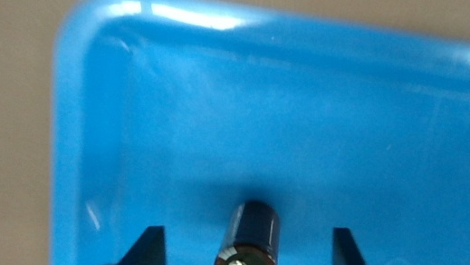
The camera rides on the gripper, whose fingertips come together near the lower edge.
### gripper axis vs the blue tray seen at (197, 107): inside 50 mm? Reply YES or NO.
NO.

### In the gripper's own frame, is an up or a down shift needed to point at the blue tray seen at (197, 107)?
Up.

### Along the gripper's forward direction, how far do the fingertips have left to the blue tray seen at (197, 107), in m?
Approx. 0.036 m.

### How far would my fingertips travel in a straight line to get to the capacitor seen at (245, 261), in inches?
Approx. 0.2 in.

